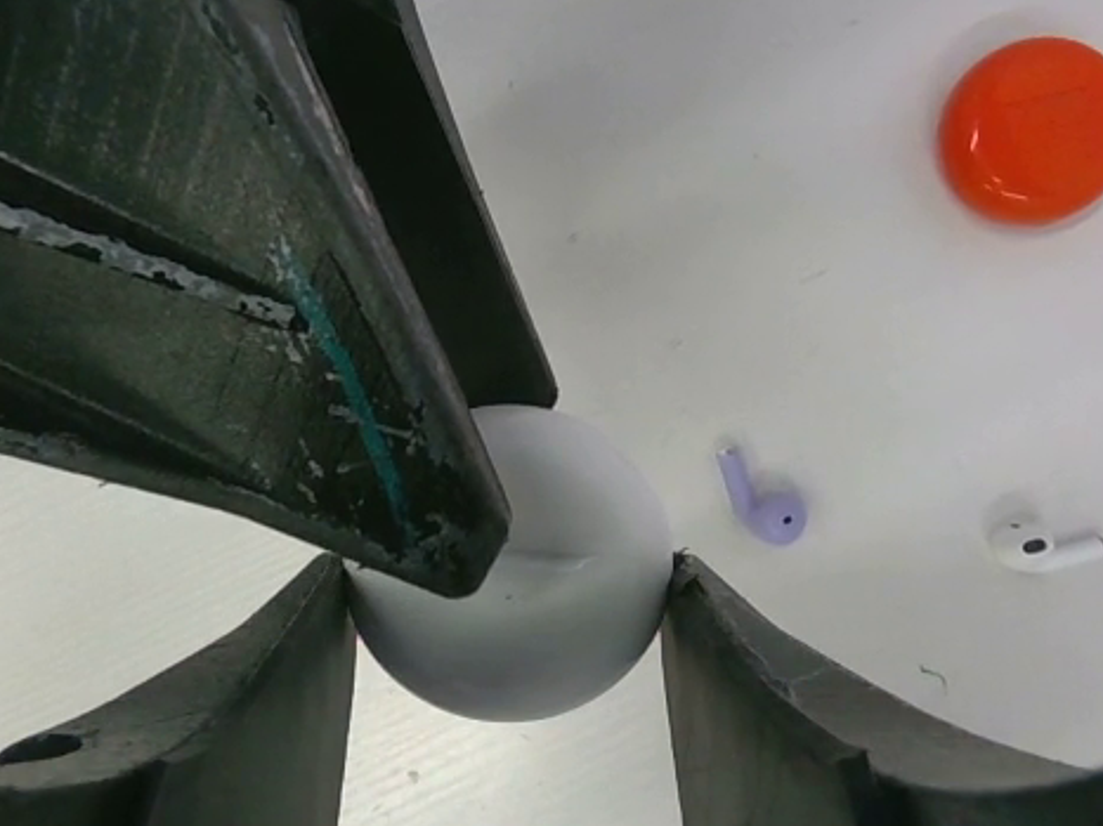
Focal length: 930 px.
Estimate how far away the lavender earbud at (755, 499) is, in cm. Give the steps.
Actual span ~ 2.8 cm
Edge pixels: (722, 474), (801, 534)
Span in the image = sqrt((801 - 722)**2 + (534 - 474)**2) = 99 px
Distance = focal length * actual span / span in the image = 930 * 2.8 / 99 = 26.3 cm
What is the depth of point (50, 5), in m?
0.081
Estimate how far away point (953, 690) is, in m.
0.269
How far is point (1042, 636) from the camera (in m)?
0.266
